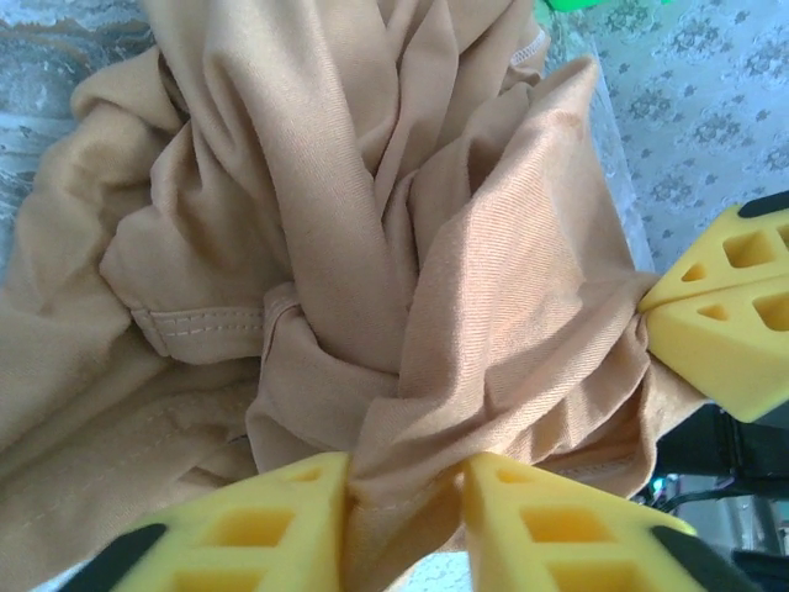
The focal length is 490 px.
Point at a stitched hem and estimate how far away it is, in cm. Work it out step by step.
Location: (199, 326)
Edge pixels: (197, 309), (198, 364)
Apparent size = sqrt((198 - 197)^2 + (364 - 309)^2) = 55 px
Physical size: about 1.4 cm
Depth = focal length * physical size / apparent size = 490 * 1.4 / 55 = 12.5 cm
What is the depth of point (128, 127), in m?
0.116
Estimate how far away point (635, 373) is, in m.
0.122
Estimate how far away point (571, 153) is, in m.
0.108
